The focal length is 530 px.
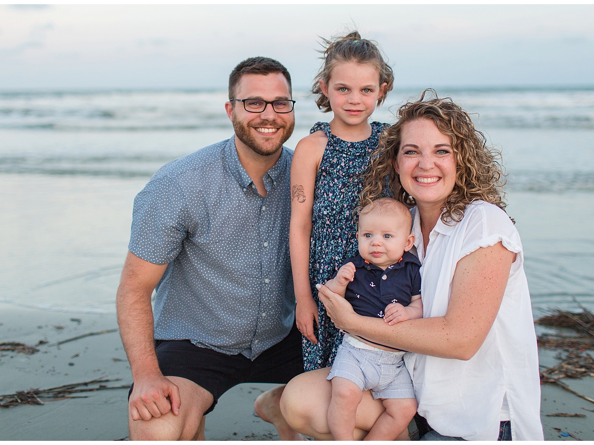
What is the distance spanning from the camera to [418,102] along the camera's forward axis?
244 cm

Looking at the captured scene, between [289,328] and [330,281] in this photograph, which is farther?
[289,328]

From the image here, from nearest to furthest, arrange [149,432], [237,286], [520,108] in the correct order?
1. [149,432]
2. [237,286]
3. [520,108]

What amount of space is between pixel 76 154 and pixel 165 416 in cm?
1205

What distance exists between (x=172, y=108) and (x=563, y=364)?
2076cm

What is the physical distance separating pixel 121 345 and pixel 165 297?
1383 millimetres

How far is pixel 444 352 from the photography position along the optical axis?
2.16m

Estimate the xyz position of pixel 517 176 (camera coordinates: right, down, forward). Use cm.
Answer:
(421, -87, 1000)

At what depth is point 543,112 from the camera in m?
19.0

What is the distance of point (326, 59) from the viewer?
10.1ft

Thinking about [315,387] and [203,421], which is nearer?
[315,387]

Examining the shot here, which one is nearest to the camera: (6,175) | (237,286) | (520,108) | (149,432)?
(149,432)

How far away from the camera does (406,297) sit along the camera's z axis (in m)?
2.42

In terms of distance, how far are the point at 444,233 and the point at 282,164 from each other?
119cm

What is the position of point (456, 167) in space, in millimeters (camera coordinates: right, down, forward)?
(710, -245, 2337)

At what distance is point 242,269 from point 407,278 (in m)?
0.99

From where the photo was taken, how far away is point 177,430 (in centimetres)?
254

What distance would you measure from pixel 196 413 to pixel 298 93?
2329cm

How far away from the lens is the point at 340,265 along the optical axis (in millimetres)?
2764

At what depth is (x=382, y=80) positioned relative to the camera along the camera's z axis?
3067 millimetres

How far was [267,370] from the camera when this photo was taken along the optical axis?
10.3ft

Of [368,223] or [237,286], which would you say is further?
[237,286]

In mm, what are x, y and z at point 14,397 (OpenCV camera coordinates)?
(-1866, 1162, 3514)
